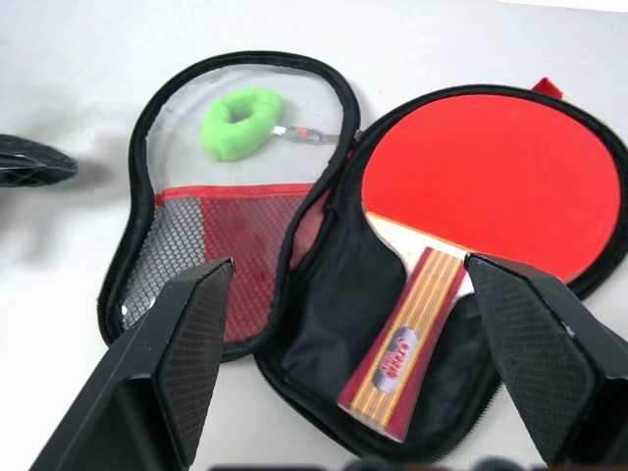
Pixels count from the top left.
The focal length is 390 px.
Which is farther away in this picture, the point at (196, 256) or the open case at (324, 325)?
The point at (196, 256).
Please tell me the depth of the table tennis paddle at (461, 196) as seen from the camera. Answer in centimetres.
About 23.1 cm.
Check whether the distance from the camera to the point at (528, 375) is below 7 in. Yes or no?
Yes.
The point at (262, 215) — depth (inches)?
Estimated at 10.1 in.
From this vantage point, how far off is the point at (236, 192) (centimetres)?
That's 26.9 cm.
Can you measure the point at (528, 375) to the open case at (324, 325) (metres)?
Somewhere around 0.138 m.
